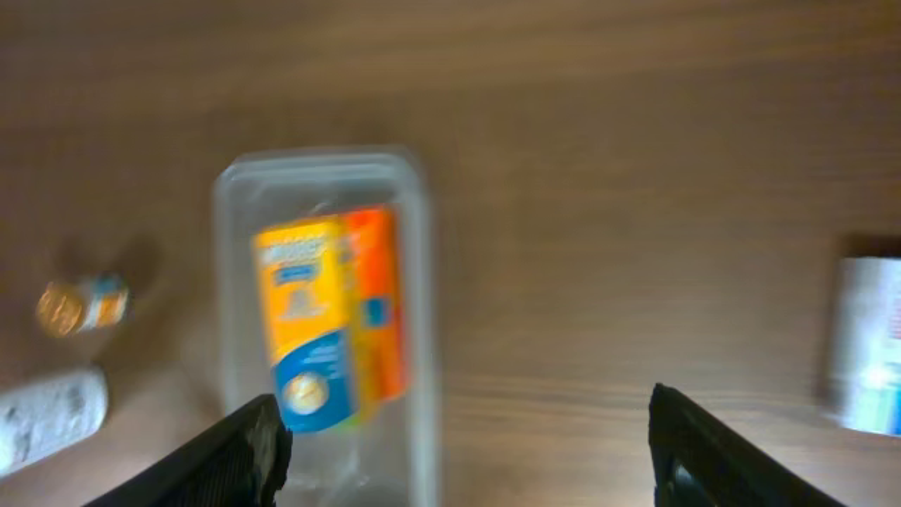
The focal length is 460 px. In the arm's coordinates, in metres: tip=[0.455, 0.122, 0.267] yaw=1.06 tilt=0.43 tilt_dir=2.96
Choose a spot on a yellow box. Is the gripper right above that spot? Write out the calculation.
Yellow box: at (320, 357)
Spot straight below the gripper: (498, 286)
Error right in the picture ≈ -0.115 m
Error up in the picture ≈ -0.043 m
Picture right, in the arm's axes = (cos(yaw), sin(yaw)) = (cos(1.06), sin(1.06)) = (0.489, 0.872)
Picture up, in the arm's axes = (-sin(yaw), cos(yaw)) = (-0.872, 0.489)
Move = error right × picture right + error up × picture up = -0.115 × (0.489, 0.872) + (-0.043) × (-0.872, 0.489) = (-0.019, -0.121) m
Goal = tip + move = (0.455, 0.122) + (-0.019, -0.121) = (0.436, 0.001) m
Length of the move = √((-0.019)² + (-0.121)²) = 0.122 m
Lined up (within 0.02 m)? 0.122 ≥ 0.02, so no
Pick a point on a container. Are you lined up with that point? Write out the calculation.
Container: at (363, 464)
Spot straight below the gripper: (498, 286)
Error right in the picture ≈ -0.113 m
Error up in the picture ≈ -0.158 m
Picture right, in the arm's axes = (cos(yaw), sin(yaw)) = (cos(1.06), sin(1.06)) = (0.489, 0.872)
Picture up, in the arm's axes = (-sin(yaw), cos(yaw)) = (-0.872, 0.489)
Move = error right × picture right + error up × picture up = -0.113 × (0.489, 0.872) + (-0.158) × (-0.872, 0.489) = (0.083, -0.176) m
Goal = tip + move = (0.455, 0.122) + (0.083, -0.176) = (0.538, -0.054) m
Length of the move = √(0.083² + (-0.176)²) = 0.195 m
Lined up (within 0.02 m)? 0.195 ≥ 0.02, so no
